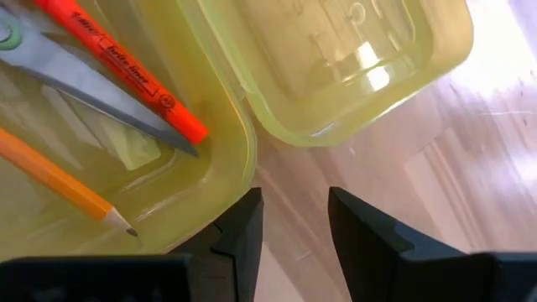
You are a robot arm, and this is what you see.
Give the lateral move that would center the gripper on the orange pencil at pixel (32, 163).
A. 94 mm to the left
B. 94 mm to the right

A. 94 mm to the left

